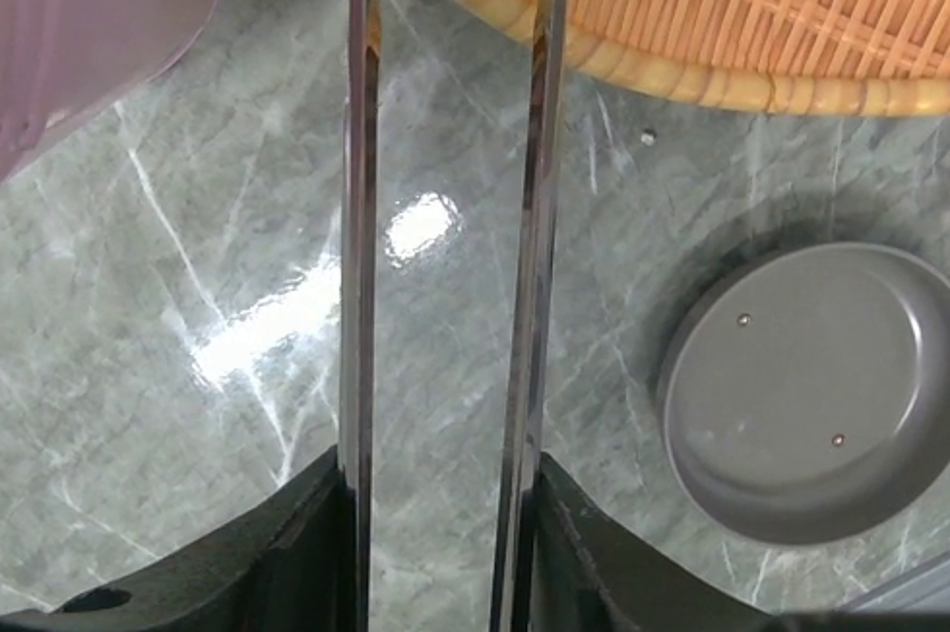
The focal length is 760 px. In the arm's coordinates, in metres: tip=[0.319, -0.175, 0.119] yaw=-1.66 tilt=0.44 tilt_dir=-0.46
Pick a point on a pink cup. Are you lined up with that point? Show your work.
Pink cup: pixel (6, 18)
Where the gripper would land: (402, 275)
Gap right in the picture ≈ -0.044 m
Gap up in the picture ≈ 0.081 m
Picture right, in the arm's axes = (cos(yaw), sin(yaw)) = (cos(-1.66), sin(-1.66)) = (-0.089, -0.996)
Picture up, in the arm's axes = (-sin(yaw), cos(yaw)) = (0.996, -0.089)
Move = gap right * picture right + gap up * picture up = -0.044 * (-0.089, -0.996) + 0.081 * (0.996, -0.089) = (0.085, 0.037) m
Target = tip + move = (0.319, -0.175) + (0.085, 0.037) = (0.404, -0.138) m
Distance to move = sqrt(0.085^2 + 0.037^2) = 0.093 m
Lined up (within 0.02 m)? 0.093 >= 0.02, so no
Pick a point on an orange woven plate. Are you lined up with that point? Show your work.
Orange woven plate: pixel (778, 8)
Where the gripper would land: (402, 275)
Gap right in the picture ≈ 0.102 m
Gap up in the picture ≈ 0.079 m
Picture right, in the arm's axes = (cos(yaw), sin(yaw)) = (cos(-1.66), sin(-1.66)) = (-0.089, -0.996)
Picture up, in the arm's axes = (-sin(yaw), cos(yaw)) = (0.996, -0.089)
Move = gap right * picture right + gap up * picture up = 0.102 * (-0.089, -0.996) + 0.079 * (0.996, -0.089) = (0.070, -0.109) m
Target = tip + move = (0.319, -0.175) + (0.070, -0.109) = (0.389, -0.284) m
Distance to move = sqrt(0.070^2 + (-0.109)^2) = 0.130 m
Lined up (within 0.02 m)? 0.130 >= 0.02, so no
